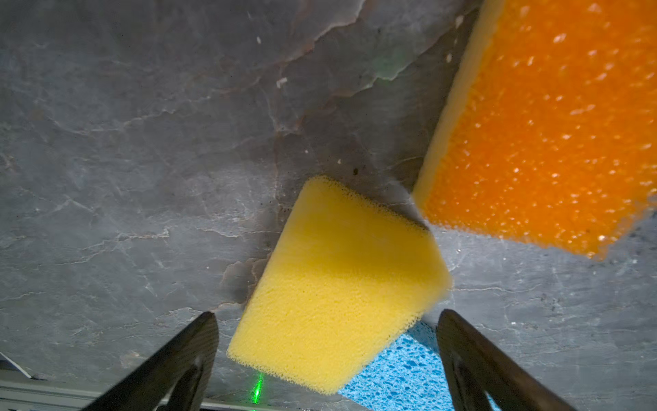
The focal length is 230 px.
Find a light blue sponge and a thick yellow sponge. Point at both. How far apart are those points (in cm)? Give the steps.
Light blue sponge: pixel (402, 381), depth ≈ 14.6 cm
Thick yellow sponge: pixel (354, 276), depth ≈ 9.4 cm
Gap in the image plane ≈ 8.8 cm
Depth gap = 14.6 − 9.4 = 5.2 cm
Total distance = √(gap in the image plane² + depth gap²) = √(8.8² + 5.2²) = 10.2 cm
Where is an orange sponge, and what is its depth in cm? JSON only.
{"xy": [539, 169], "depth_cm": 7.5}
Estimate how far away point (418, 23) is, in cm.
7.6
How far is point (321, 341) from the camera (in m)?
0.117
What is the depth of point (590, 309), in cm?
12.6
